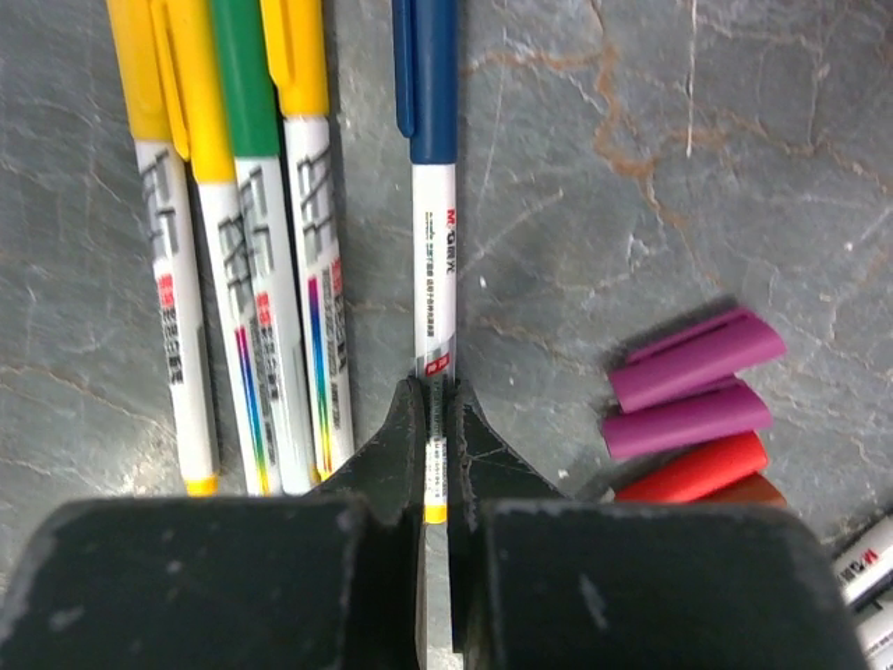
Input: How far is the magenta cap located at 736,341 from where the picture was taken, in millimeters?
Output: 133 mm
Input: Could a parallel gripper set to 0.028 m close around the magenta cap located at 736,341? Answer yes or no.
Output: yes
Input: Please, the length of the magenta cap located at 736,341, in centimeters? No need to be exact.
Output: 4 cm
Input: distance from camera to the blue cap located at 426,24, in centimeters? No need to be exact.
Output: 11 cm
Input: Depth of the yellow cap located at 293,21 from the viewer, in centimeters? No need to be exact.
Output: 11 cm
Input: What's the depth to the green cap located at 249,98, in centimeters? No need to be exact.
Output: 12 cm
